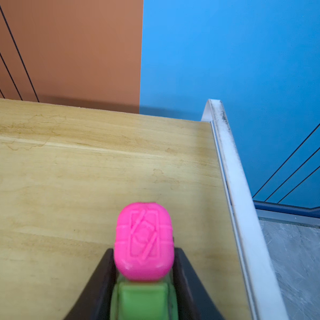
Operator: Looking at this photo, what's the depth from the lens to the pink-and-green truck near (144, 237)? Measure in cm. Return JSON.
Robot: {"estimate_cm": 8}
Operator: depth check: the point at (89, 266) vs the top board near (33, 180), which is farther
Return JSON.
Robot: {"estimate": "top board near (33, 180)"}
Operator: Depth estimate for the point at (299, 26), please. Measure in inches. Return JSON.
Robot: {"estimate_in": 9}
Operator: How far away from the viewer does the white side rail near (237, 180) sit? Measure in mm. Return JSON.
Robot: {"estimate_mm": 116}
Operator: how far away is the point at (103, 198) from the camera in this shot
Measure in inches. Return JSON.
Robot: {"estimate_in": 5}
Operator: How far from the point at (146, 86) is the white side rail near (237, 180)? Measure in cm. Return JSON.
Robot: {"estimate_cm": 24}
